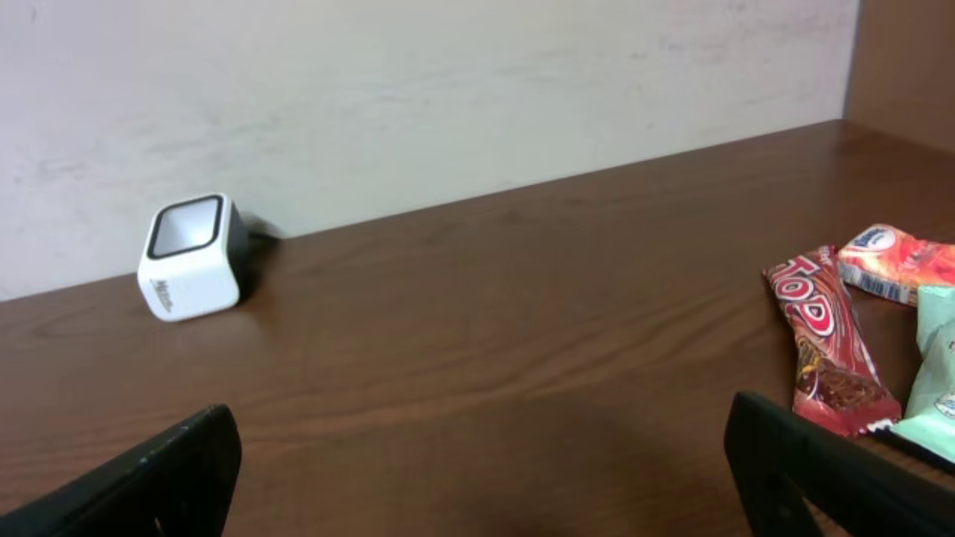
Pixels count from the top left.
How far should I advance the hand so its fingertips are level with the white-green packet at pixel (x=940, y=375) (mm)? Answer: 124 millimeters
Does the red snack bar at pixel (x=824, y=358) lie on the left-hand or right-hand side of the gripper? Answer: right
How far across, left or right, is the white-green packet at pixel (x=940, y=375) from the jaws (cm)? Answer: right: 23.1 centimeters
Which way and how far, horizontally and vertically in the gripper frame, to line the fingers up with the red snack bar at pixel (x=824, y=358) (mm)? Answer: right: 200 millimeters, down: 91 millimeters
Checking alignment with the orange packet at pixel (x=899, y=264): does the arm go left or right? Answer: right
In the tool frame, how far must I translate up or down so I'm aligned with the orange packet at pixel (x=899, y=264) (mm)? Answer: down: 64 millimeters
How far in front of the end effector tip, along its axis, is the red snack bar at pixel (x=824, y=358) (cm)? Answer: 15.7 centimeters
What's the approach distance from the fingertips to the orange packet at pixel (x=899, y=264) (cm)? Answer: 23.0 centimeters
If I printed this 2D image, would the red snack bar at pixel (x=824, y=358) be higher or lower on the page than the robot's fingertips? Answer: higher
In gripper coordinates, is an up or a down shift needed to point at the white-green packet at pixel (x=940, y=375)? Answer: down
